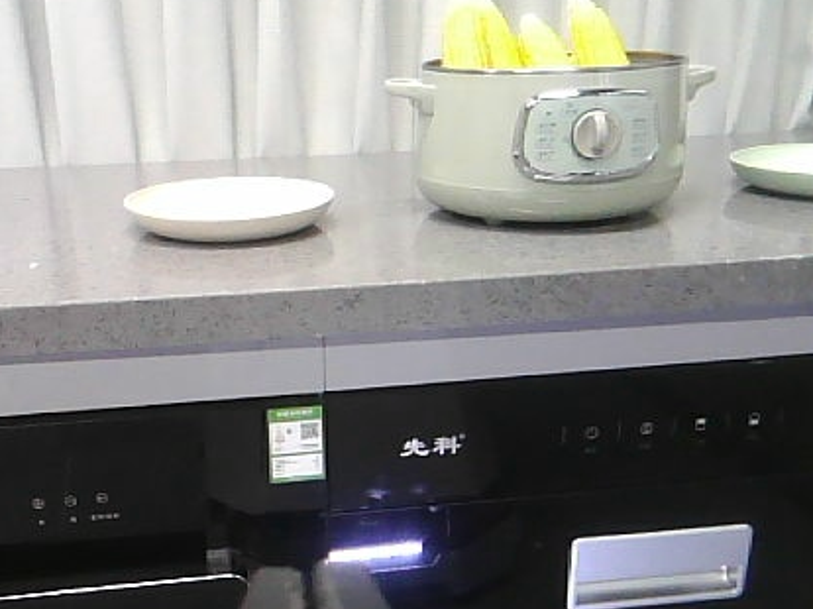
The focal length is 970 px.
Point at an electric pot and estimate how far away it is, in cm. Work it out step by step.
Pixel: (560, 142)
Endpoints: (419, 144), (684, 134)
Span in pixels = √((684 − 419)² + (144 − 134)²) = 265 px
Physical span ≈ 23.1 cm
Depth = focal length × physical span ÷ span in pixels = 970 × 23.1 ÷ 265 = 84.6 cm
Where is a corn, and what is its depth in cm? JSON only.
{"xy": [596, 38], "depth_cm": 93.2}
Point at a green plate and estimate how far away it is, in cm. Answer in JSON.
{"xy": [806, 179], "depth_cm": 91.6}
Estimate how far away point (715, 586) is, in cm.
87.9
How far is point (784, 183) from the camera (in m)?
0.936
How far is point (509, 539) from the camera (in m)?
0.831
